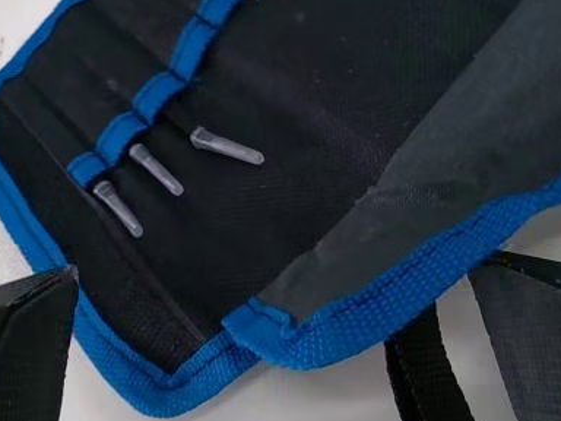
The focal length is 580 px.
Measured in 3D, the distance from the point at (314, 13) to the point at (114, 170) is 7cm.
The 3D distance between the point at (344, 127) and the point at (462, 228) comes to 5cm.
The point at (344, 127) appears at a camera distance of 14cm.
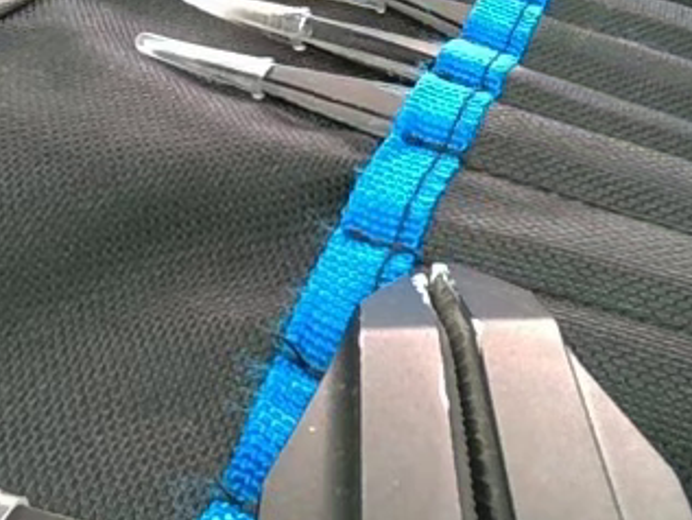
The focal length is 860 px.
Measured in 3D, the distance from the point at (655, 16) to the point at (337, 331) is 10cm.
The 3D distance between the point at (219, 272) and the point at (531, 164) comes to 5cm.
The point at (531, 164) appears at a camera distance of 14cm.
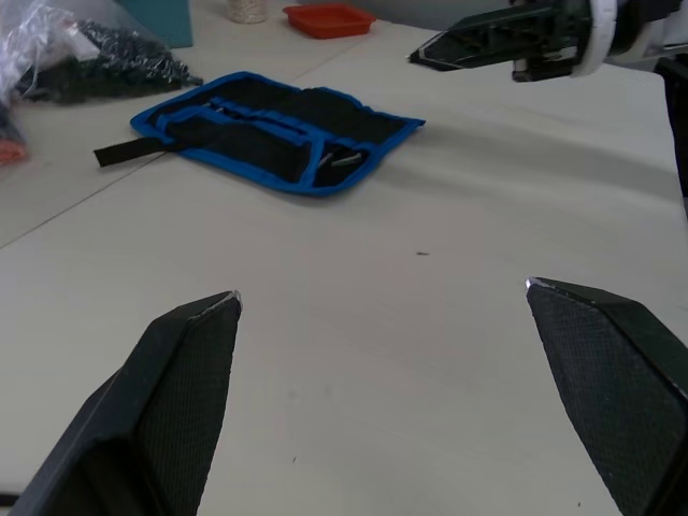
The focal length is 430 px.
Measured in 3D, the distance from the point at (252, 211) to the point at (670, 148) is 40cm.
The 3D distance between the point at (555, 369) and the point at (615, 416) comes to 2cm.
The point at (587, 212) appears at a camera distance of 32cm.
